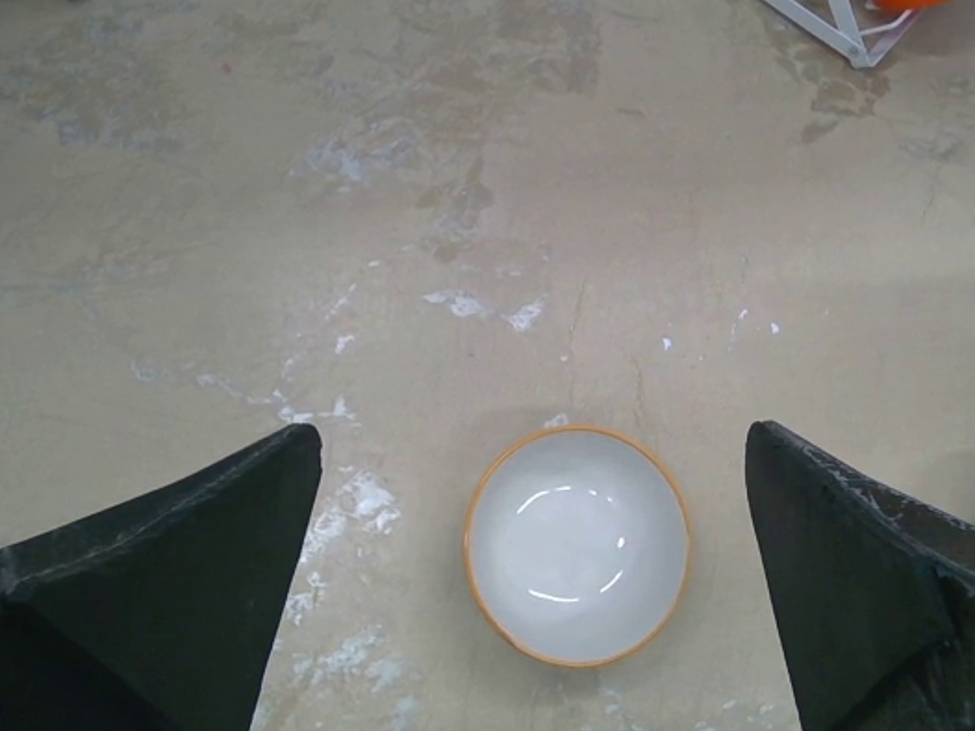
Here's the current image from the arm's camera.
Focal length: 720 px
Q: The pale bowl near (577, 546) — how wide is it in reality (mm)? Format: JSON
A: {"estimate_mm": 112}
